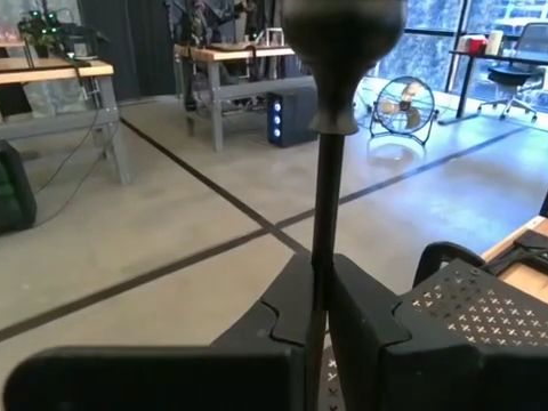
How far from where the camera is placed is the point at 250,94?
352.0 cm

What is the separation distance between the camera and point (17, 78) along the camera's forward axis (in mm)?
2308

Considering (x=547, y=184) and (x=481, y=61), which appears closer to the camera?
(x=547, y=184)

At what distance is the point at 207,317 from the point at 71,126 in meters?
1.891

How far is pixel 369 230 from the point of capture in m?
2.313

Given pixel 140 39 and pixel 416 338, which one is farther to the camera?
pixel 140 39

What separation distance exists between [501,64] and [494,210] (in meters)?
2.492

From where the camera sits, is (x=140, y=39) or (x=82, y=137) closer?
(x=82, y=137)

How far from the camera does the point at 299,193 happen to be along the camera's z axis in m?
2.793

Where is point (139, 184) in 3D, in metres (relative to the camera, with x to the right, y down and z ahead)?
(-1.066, -0.167, 2.982)

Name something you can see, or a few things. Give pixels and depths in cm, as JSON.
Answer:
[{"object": "slim black stemmed holder", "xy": [340, 46], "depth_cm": 8.1}]

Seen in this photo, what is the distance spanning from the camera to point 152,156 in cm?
350.4

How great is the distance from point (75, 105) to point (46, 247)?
128.2cm

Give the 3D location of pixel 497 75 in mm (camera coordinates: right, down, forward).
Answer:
(2510, -1457, 4045)

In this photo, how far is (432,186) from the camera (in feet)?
9.505

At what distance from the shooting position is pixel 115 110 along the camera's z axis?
9.328ft

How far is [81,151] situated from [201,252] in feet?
7.181

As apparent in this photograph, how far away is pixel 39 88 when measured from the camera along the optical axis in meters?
2.867
